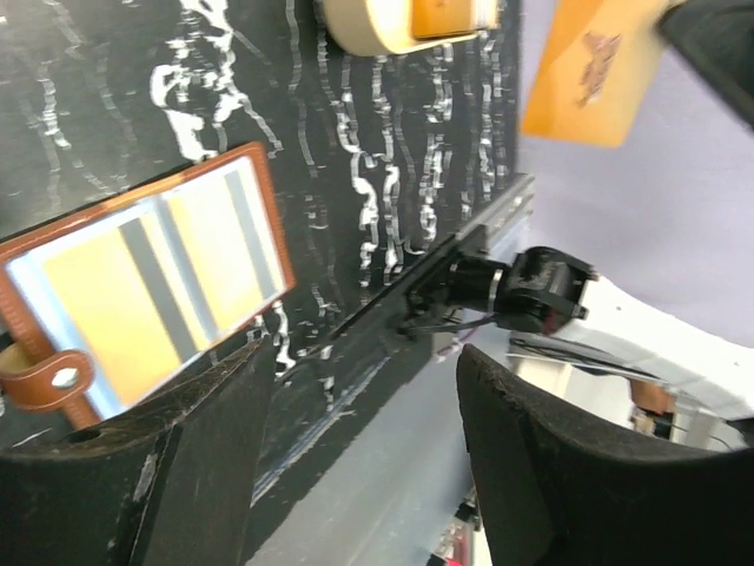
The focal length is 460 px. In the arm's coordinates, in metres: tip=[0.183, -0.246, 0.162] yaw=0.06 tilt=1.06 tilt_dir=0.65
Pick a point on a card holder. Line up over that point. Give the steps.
Card holder: at (119, 291)
Going straight down, the gripper lands at: (128, 268)
Error right in the picture ≈ -0.007 m
Error up in the picture ≈ -0.011 m
Picture right, in the arm's axes = (cos(yaw), sin(yaw)) = (cos(0.06), sin(0.06)) = (0.998, 0.060)
Picture up, in the arm's axes = (-sin(yaw), cos(yaw)) = (-0.060, 0.998)
Move = error right × picture right + error up × picture up = -0.007 × (0.998, 0.060) + (-0.011) × (-0.060, 0.998) = (-0.006, -0.011) m
Target = tip + move = (0.183, -0.246) + (-0.006, -0.011) = (0.177, -0.257) m
Distance to move = √((-0.006)² + (-0.011)²) = 0.013 m
Lined up before the move (within 0.02 m)? 0.013 < 0.02, so yes
